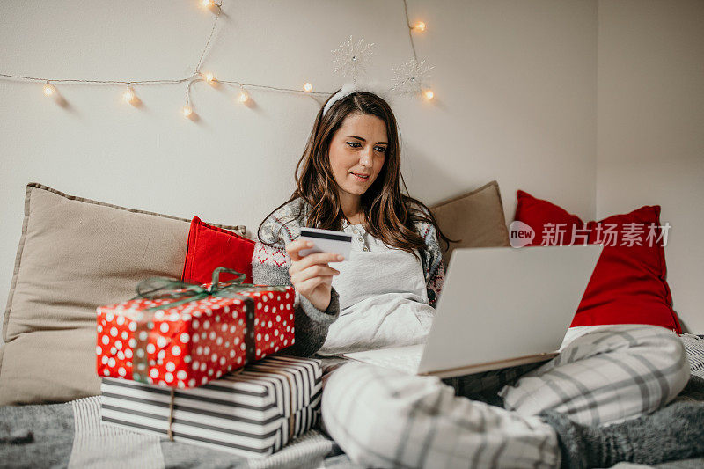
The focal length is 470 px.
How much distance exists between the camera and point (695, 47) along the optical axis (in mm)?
1848

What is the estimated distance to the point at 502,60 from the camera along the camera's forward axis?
76.9 inches

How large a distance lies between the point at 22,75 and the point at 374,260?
38.5 inches

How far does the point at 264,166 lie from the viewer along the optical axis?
4.73ft

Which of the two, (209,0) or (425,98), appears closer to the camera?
(209,0)

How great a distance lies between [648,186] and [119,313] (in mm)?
2067

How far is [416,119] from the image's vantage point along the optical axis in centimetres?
174

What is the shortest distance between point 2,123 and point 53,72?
0.17m

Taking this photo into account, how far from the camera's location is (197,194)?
1345 mm

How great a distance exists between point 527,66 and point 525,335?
5.03 ft

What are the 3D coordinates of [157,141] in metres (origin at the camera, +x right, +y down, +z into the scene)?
(-0.53, -0.26, 1.29)

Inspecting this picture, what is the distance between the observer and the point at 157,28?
1.28m

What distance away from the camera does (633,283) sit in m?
1.71

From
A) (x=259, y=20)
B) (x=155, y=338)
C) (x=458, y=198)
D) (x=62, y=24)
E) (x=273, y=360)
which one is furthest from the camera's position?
(x=458, y=198)

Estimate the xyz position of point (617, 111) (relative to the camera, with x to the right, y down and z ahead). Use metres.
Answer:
(1.19, -0.55, 2.11)

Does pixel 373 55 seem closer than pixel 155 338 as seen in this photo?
No

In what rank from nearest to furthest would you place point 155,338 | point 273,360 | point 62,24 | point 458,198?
point 155,338 → point 273,360 → point 62,24 → point 458,198

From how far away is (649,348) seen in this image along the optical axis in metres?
0.85

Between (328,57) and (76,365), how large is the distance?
115 cm

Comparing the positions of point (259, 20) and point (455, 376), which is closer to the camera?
point (455, 376)

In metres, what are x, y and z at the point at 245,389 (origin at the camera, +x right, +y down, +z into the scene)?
(-0.17, 0.25, 0.75)

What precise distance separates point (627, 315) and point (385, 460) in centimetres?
133

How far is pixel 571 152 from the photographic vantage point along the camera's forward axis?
2.13m
